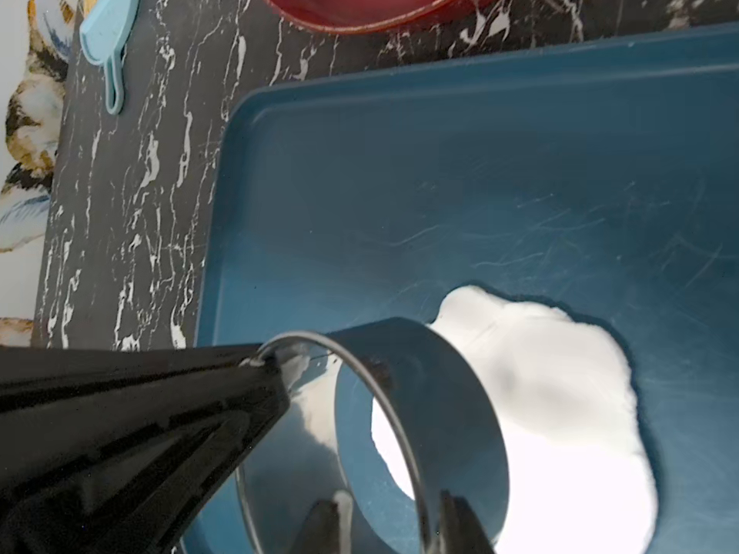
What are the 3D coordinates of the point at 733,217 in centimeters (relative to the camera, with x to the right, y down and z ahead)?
(11.0, -1.7, 15.0)

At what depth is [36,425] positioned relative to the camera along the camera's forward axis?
124mm

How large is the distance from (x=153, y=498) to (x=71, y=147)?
52.3cm

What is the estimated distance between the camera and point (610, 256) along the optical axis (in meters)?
0.174

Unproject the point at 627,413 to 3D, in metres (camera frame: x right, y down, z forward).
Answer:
(0.084, 0.041, 0.168)

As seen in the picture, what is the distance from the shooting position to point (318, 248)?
276 millimetres

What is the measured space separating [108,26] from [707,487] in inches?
22.48

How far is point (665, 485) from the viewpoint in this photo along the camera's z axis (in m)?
0.162

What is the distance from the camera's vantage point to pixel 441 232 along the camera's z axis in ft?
0.731

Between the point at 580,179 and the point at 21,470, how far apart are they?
17.8cm

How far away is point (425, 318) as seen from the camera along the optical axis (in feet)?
0.744

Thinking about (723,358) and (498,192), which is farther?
(498,192)

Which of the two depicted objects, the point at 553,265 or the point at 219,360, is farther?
the point at 553,265

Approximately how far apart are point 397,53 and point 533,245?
12.0cm

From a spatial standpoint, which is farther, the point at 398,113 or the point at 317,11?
the point at 317,11

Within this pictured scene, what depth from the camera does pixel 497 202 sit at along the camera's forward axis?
204mm

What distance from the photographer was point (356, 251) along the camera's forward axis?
0.258 metres
